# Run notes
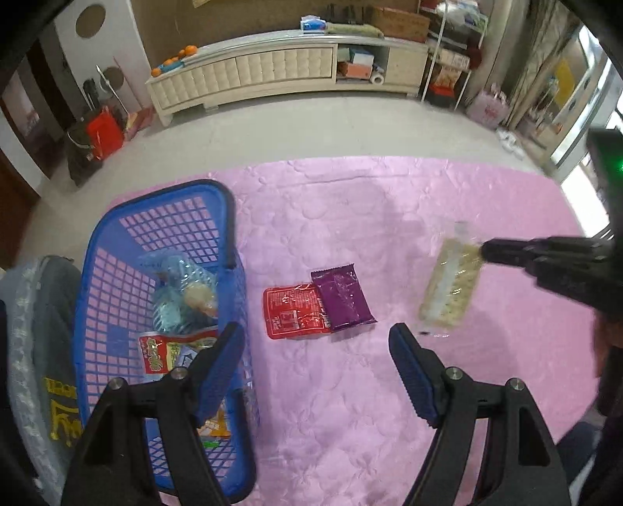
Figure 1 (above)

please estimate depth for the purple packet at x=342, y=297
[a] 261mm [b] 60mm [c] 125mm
[a] 261mm

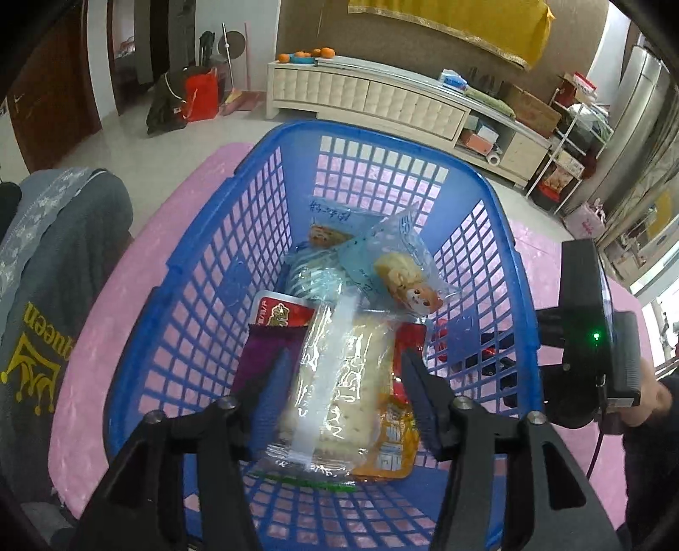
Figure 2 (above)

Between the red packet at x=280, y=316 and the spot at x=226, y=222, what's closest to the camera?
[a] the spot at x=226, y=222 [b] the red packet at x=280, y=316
[a] the spot at x=226, y=222

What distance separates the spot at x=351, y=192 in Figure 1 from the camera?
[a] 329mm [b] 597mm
[a] 329mm

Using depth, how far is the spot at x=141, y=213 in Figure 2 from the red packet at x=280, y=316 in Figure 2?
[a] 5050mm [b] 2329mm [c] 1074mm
[c] 1074mm

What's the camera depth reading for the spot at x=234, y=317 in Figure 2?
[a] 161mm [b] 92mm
[a] 161mm

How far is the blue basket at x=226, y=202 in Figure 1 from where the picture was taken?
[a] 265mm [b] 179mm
[b] 179mm

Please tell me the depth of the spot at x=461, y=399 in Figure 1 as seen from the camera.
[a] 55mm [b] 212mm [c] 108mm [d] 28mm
[a] 55mm

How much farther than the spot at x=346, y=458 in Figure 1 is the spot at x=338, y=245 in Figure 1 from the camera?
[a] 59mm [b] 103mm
[b] 103mm

